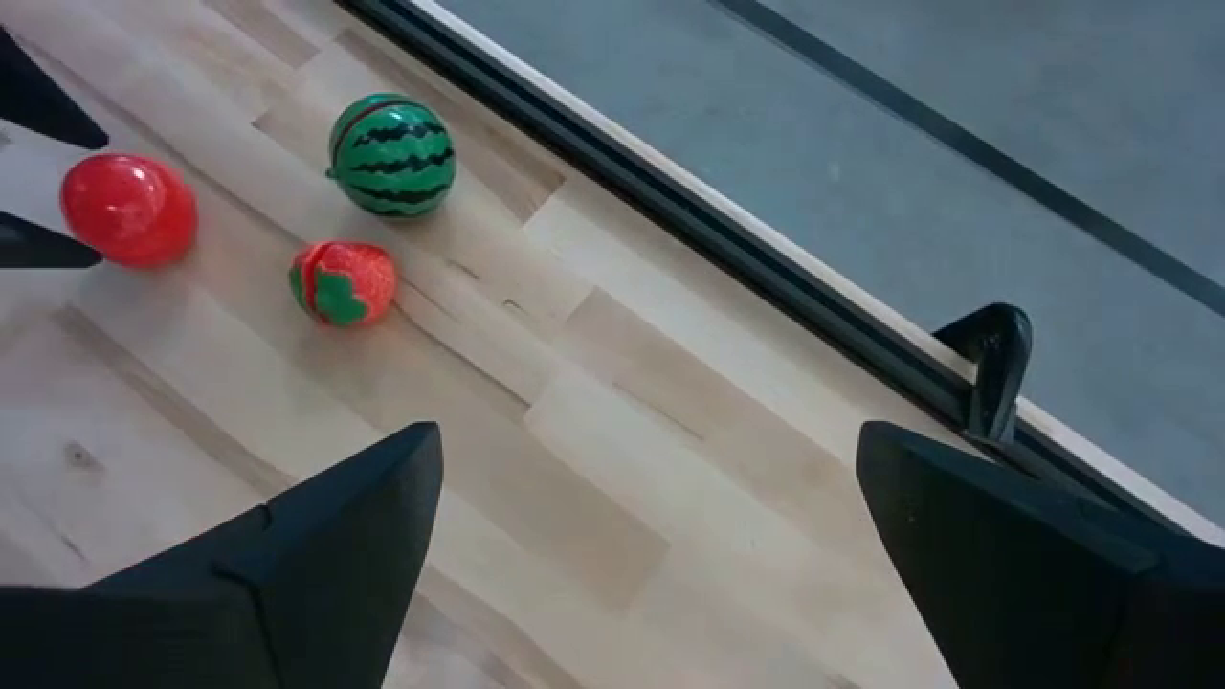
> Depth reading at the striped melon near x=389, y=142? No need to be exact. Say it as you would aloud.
three hundred two millimetres
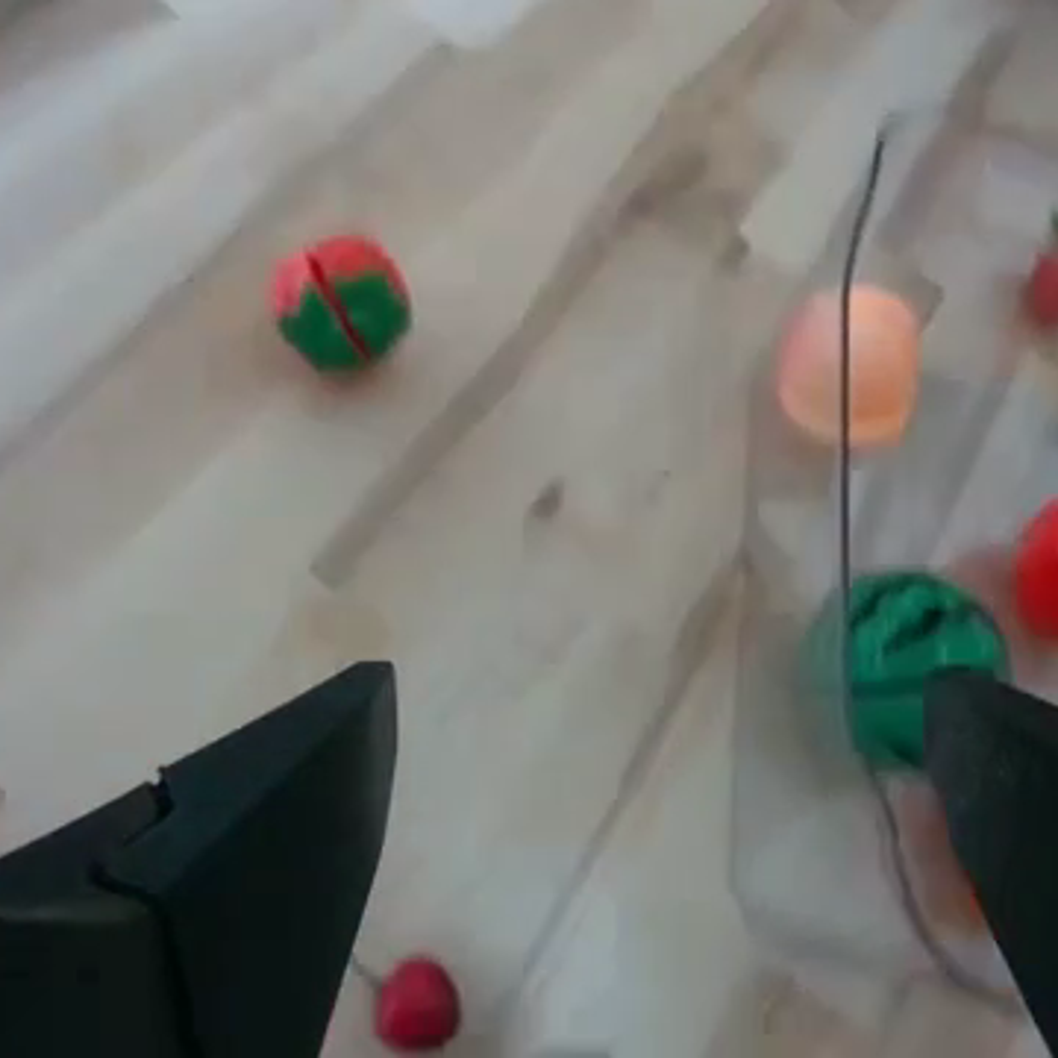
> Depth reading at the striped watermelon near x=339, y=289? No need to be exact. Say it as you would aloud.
two hundred eighty-nine millimetres
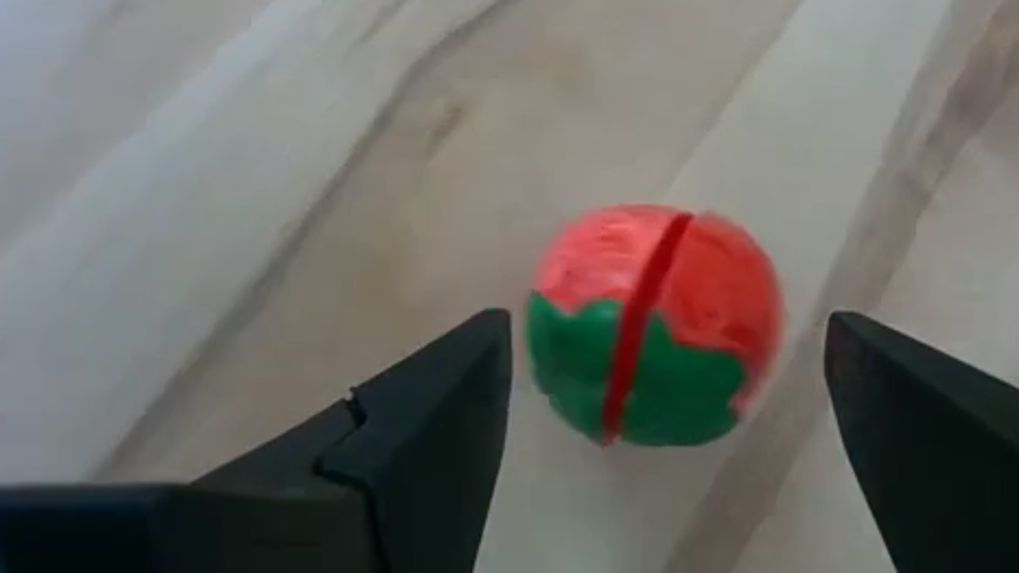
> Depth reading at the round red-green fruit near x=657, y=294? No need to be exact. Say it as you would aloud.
one hundred nine millimetres
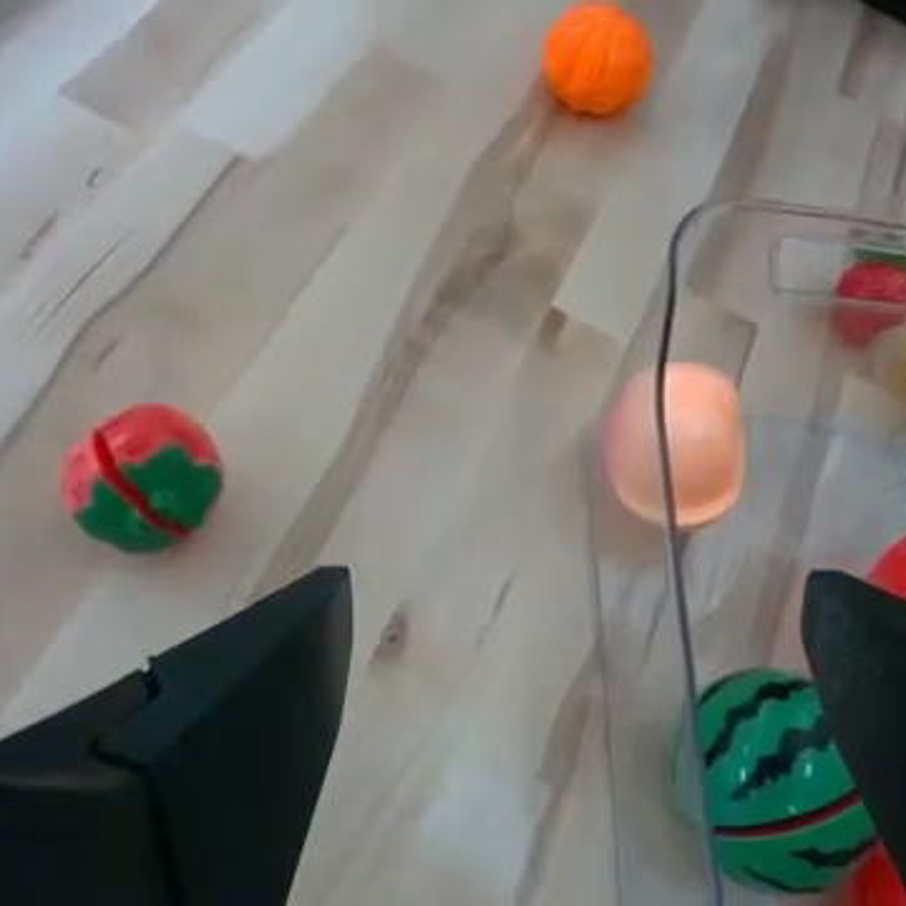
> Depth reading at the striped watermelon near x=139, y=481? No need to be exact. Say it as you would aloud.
two hundred thirty-four millimetres
